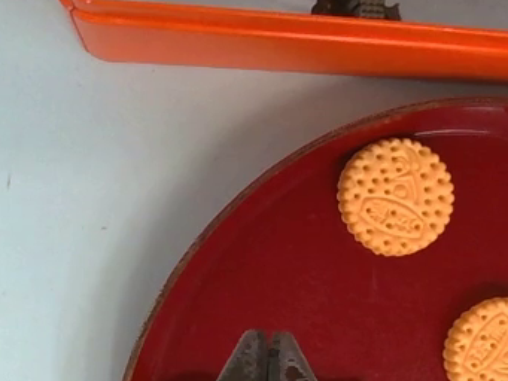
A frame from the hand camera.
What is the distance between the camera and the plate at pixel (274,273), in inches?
I'd estimate 10.4 inches.
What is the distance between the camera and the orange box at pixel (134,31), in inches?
I'd estimate 8.4 inches.
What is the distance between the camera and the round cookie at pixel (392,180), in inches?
I'd estimate 10.2 inches.
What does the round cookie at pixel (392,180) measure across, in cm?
It measures about 4.8 centimetres.
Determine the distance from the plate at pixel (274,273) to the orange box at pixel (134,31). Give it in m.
~0.106 metres
